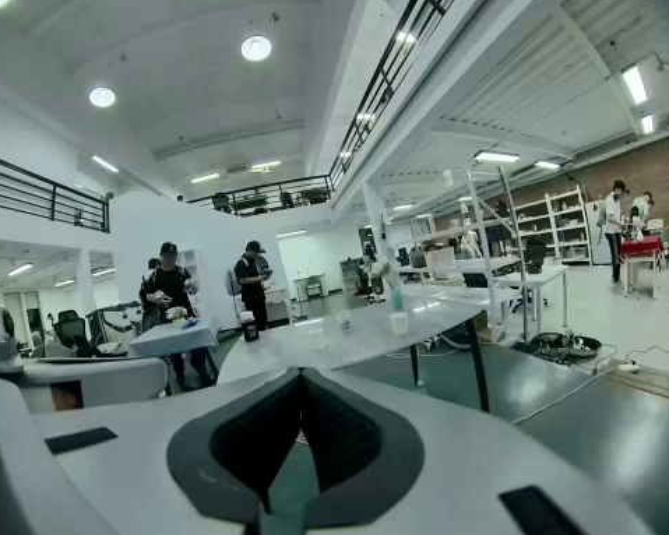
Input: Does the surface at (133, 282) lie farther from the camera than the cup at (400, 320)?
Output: Yes
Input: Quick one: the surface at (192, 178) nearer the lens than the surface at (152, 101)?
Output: No
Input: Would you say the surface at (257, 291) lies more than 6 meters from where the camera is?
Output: No
